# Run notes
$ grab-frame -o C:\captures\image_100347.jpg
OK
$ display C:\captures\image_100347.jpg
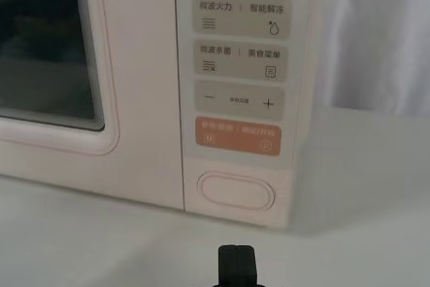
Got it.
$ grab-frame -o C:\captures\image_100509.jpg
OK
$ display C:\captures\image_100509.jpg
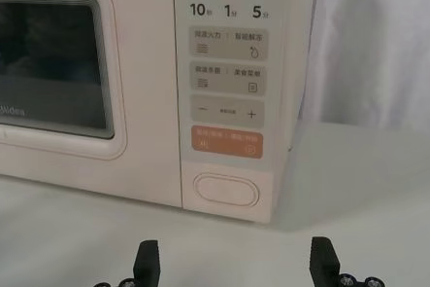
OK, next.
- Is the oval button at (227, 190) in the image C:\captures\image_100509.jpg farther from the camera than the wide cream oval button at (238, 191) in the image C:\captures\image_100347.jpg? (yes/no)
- yes
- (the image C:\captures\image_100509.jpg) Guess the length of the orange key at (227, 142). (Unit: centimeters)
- approximately 5.8 centimeters
